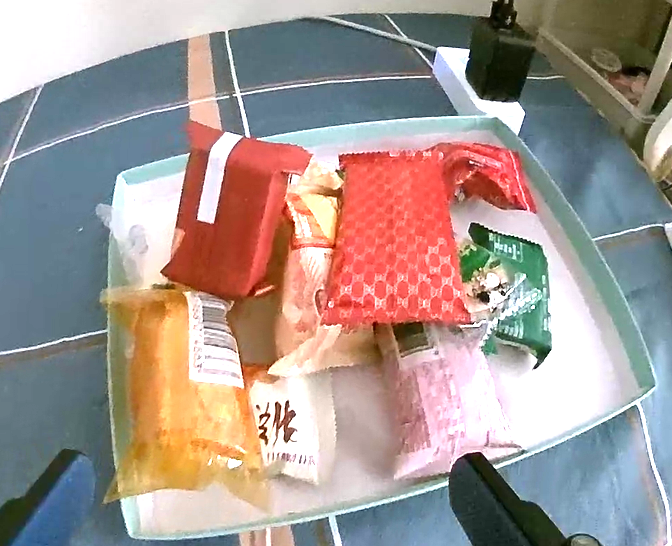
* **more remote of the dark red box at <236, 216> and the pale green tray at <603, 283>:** pale green tray
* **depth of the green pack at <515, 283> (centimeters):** 20
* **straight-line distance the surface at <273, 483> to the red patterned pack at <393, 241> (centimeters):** 13
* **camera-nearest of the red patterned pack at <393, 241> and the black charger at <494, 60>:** red patterned pack
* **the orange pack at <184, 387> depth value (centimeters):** 14
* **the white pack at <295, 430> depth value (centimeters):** 18
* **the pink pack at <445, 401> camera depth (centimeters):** 18
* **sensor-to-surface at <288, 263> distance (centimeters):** 19
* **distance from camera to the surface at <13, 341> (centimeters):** 22
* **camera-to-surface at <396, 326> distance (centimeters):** 20
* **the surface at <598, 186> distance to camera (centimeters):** 32
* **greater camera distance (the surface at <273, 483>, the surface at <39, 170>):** surface at <39, 170>
